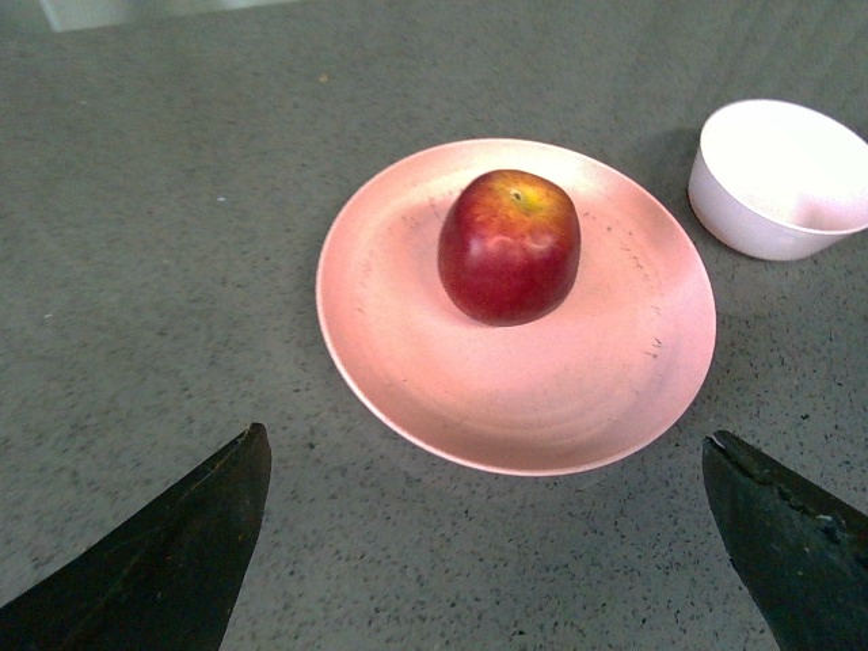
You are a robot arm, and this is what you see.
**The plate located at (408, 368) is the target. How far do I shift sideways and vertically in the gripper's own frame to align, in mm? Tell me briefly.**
Move 22 mm left and 99 mm down.

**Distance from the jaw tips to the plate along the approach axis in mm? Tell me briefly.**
Looks like 176 mm.

